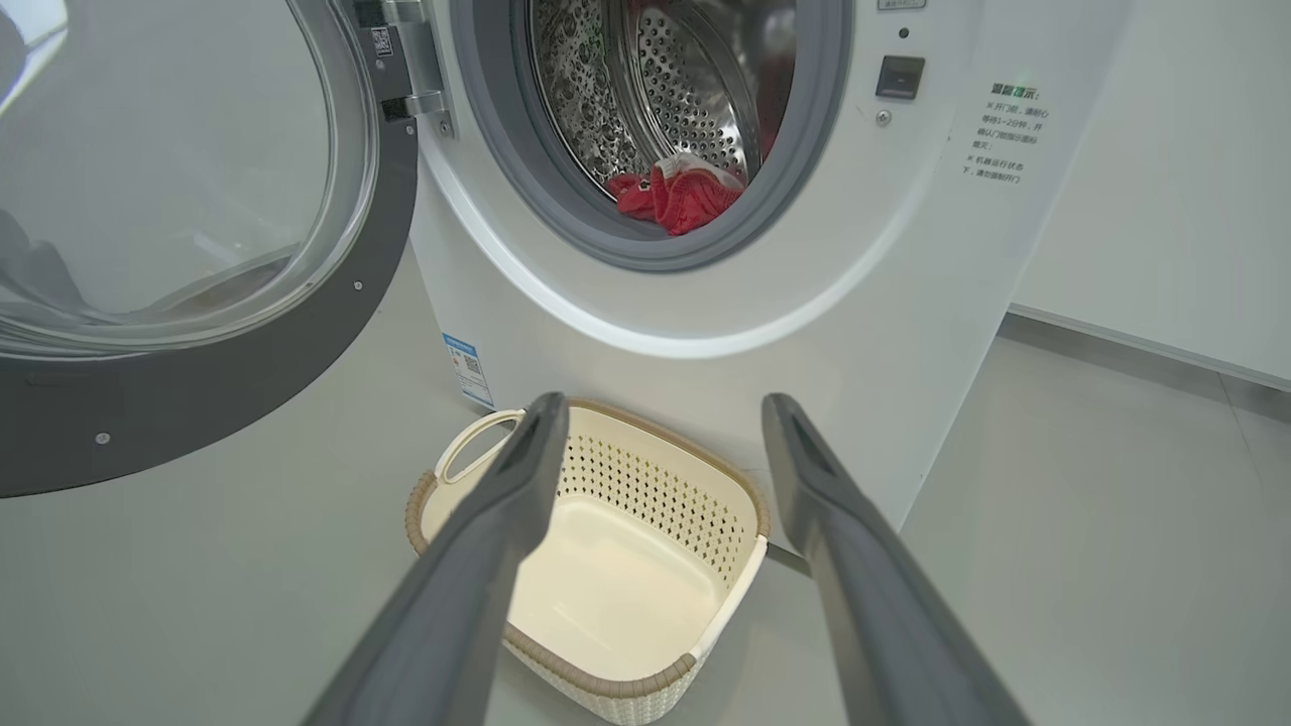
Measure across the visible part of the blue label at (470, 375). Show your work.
True span ≈ 9.9 cm
Edge pixels: (458, 339), (481, 404)
Span in pixels = √((481 − 458)² + (404 − 339)²) = 69 px
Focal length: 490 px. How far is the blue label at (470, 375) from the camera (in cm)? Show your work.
Distance from the camera = focal length × true span ÷ span in pixels = 490 × 9.9 ÷ 69 = 70.3 cm
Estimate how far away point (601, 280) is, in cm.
47.2
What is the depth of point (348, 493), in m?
0.623
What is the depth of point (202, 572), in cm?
52.9
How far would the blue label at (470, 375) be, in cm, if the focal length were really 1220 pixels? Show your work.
Distance from the camera = focal length × true span ÷ span in pixels = 1220 × 9.9 ÷ 69 = 175.0 cm
